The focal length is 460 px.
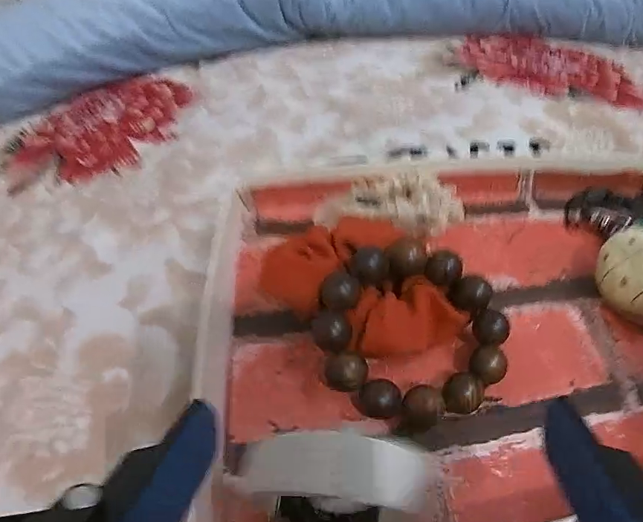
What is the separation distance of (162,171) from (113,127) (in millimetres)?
147

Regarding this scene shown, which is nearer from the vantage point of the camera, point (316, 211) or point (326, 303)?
point (326, 303)

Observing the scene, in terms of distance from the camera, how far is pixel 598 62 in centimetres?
53.4

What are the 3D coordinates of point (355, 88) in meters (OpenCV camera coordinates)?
(0.033, -0.185, 0.469)

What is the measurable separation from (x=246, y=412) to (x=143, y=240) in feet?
0.548

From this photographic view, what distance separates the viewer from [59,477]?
0.186 metres

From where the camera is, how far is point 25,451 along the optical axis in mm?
196

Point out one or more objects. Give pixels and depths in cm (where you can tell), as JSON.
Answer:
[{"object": "white-strapped watch", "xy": [334, 468]}, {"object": "wooden bead bracelet", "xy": [412, 334]}, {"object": "shallow white-rimmed tray", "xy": [212, 345], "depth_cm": 21.0}]

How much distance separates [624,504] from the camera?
0.205 feet

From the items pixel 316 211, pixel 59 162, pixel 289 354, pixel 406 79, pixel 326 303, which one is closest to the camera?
pixel 326 303

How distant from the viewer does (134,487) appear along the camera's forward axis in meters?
0.077

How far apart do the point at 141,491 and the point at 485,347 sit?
168mm

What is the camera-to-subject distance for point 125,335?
253 millimetres

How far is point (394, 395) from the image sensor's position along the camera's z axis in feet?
0.628

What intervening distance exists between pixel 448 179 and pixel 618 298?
0.464ft

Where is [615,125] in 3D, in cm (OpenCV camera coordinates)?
(28.3, -13.8, 37.1)

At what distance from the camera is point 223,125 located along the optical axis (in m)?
0.436

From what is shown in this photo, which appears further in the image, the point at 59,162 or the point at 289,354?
the point at 59,162
